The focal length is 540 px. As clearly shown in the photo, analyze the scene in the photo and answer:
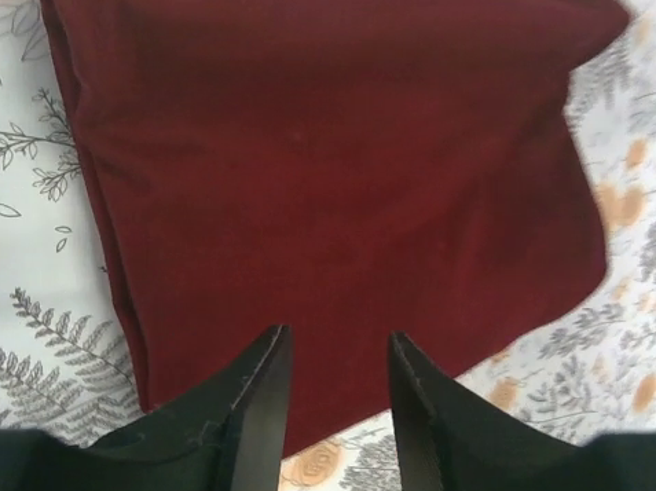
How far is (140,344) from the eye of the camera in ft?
0.64

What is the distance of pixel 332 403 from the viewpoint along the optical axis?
0.793 ft

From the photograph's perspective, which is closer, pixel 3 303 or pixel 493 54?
pixel 3 303

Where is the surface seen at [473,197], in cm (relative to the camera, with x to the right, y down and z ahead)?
(7.1, -2.3, 26.4)

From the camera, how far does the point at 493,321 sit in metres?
0.28

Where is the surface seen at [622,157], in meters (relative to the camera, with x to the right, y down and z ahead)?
(0.202, -0.060, 0.367)

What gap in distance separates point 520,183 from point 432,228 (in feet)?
0.19

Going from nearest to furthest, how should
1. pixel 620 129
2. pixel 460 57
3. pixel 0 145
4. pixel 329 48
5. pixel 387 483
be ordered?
pixel 0 145, pixel 329 48, pixel 460 57, pixel 387 483, pixel 620 129

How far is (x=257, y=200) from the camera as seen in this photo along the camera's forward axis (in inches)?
8.13

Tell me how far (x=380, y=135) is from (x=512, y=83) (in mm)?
75

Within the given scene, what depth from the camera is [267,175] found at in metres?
0.21

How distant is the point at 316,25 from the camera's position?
0.628ft

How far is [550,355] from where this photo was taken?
0.38 meters

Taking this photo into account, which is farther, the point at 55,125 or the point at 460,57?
the point at 460,57

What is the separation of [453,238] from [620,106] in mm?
183

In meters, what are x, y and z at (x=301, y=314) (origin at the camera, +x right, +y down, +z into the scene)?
(-0.011, 0.029, 0.227)

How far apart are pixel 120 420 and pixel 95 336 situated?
0.124 ft

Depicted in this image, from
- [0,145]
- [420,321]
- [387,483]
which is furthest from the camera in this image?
[387,483]

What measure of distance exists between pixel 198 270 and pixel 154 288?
0.055ft

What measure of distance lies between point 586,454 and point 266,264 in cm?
18.7

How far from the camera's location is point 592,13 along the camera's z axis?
0.25 meters

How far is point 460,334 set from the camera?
27.5 cm

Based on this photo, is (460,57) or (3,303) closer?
(3,303)
